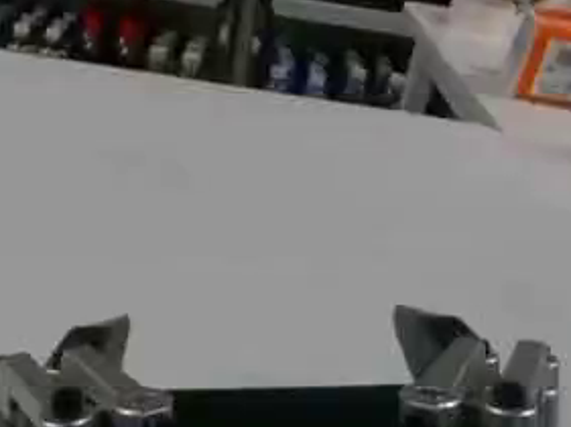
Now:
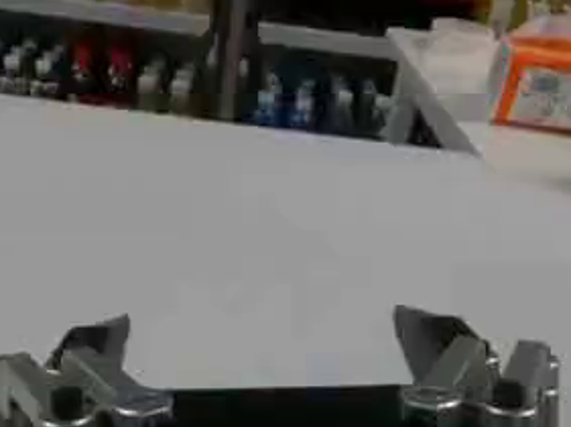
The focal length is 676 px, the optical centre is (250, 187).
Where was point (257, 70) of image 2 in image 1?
[269, 44]
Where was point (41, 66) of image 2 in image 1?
[51, 33]
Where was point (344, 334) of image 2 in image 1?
[360, 302]
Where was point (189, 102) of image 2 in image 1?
[200, 74]
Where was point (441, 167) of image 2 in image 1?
[462, 141]
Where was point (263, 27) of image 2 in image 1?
[277, 0]
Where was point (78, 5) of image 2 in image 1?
out of view
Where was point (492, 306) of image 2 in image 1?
[516, 279]
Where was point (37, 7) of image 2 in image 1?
out of view
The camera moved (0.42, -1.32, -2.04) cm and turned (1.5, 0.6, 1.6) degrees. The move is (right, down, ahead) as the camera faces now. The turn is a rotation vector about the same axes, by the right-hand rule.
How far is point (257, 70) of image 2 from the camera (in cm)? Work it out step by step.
In image 1: (269, 44)
Lens distortion: small
With the camera's turn undone = (269, 44) rotated by (-1.5, -0.6, -1.6) degrees = (258, 62)
Disparity in y = 62 - 70 = -8 px, too small to triangulate
Estimated depth ~ 136.8 cm
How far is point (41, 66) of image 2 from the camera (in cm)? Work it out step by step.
In image 1: (51, 33)
Lens distortion: small
With the camera's turn undone = (51, 33) rotated by (-1.5, -0.6, -1.6) degrees = (40, 57)
Disparity in y = 57 - 66 = -9 px, too small to triangulate
Estimated depth ~ 141.6 cm
